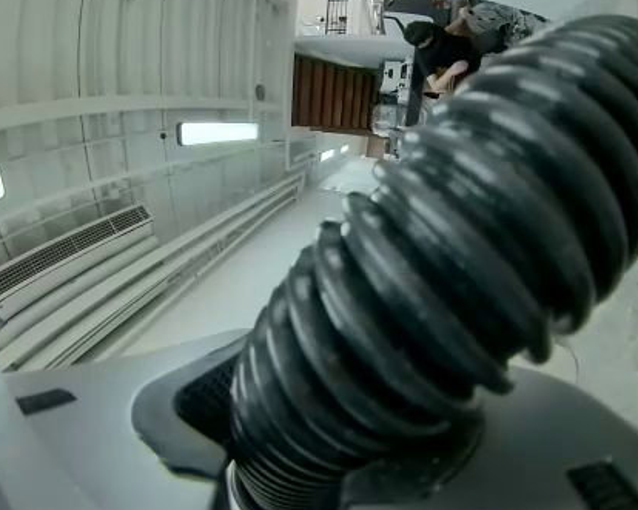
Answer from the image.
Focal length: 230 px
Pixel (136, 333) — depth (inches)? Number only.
59.5
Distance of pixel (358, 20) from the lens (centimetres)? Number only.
561.7
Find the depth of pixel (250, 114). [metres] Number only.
2.351
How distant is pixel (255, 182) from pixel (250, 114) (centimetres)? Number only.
113.3
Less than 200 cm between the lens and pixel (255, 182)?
no
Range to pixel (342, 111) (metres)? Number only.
4.109
